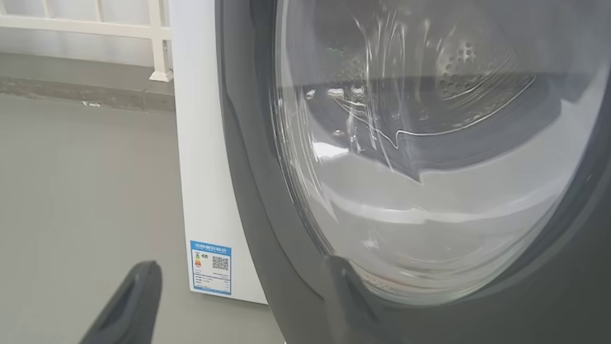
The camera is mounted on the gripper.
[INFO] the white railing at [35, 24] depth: 119 centimeters
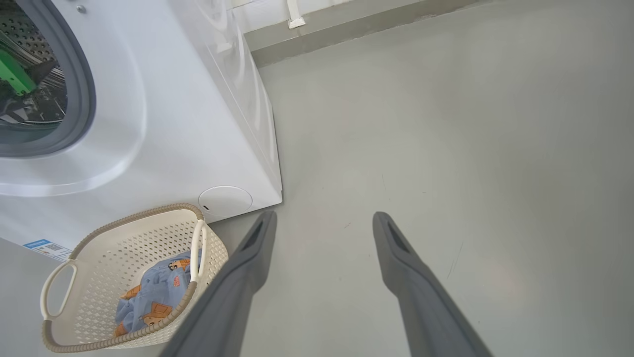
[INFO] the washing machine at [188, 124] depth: 34 centimeters
